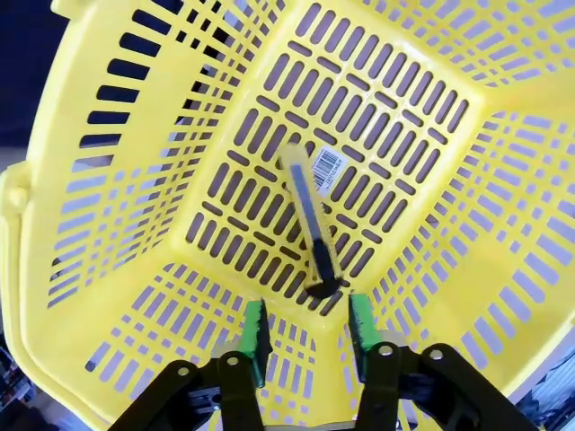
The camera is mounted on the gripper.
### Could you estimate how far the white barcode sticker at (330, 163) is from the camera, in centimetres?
26.8 cm

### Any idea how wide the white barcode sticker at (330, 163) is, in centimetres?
2.4 cm

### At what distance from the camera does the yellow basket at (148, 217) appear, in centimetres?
23.4 cm

